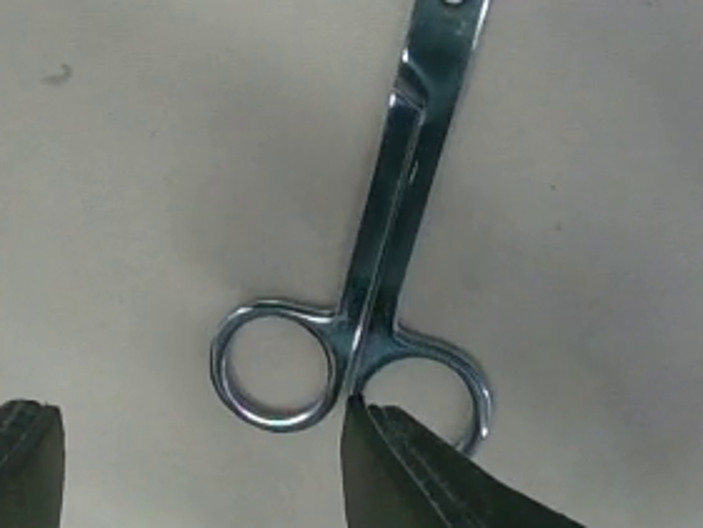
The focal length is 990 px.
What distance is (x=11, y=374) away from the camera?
19.9 centimetres

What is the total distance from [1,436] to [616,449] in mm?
112

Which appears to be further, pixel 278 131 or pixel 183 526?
pixel 183 526

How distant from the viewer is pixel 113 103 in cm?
17.4

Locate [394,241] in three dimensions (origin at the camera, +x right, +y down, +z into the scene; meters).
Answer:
(0.007, -0.004, 0.175)

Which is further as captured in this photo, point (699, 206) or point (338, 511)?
point (338, 511)

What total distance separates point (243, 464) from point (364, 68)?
8.2 centimetres

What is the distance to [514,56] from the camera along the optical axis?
0.161 meters

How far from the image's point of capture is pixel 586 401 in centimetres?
18.0

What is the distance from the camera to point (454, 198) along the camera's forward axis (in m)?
0.171

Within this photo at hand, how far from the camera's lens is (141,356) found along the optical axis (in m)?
0.192

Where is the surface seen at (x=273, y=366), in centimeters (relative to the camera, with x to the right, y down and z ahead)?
(-1.5, 2.0, 18.8)

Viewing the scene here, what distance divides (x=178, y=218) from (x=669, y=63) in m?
0.085

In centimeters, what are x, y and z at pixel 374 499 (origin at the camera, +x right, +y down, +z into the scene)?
(0.3, 3.0, 12.5)

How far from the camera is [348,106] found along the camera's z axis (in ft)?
0.550

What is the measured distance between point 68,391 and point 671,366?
0.114m

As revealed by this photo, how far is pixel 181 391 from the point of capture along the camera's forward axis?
19.3 centimetres

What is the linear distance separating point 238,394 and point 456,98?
7.0 centimetres

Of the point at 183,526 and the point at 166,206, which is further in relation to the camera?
the point at 183,526

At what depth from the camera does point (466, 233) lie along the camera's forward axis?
0.566 ft

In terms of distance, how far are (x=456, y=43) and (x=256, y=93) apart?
34 mm
